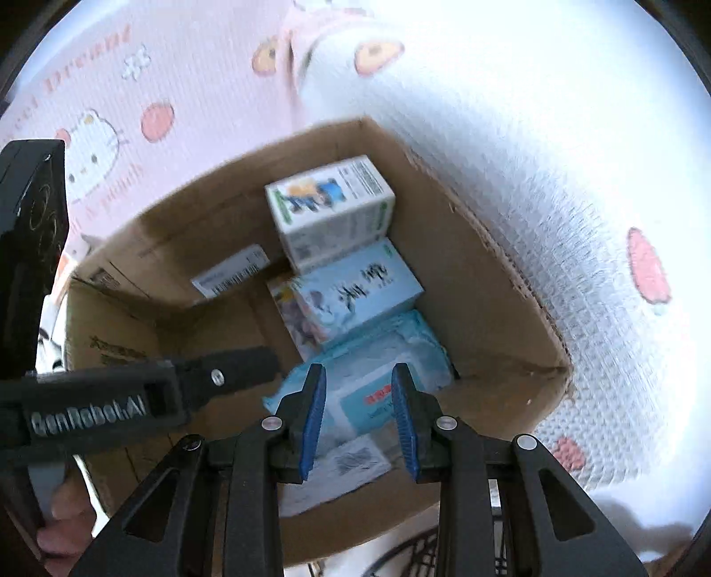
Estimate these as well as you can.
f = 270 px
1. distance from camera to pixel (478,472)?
Looks like 5.5 centimetres.
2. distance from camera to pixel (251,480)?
Looks like 5.4 centimetres.
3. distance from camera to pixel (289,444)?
Looks like 7.3 centimetres.
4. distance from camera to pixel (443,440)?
Looks like 7.2 centimetres.
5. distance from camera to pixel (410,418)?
Looks like 8.3 centimetres.
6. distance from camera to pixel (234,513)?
Looks like 4.2 centimetres.
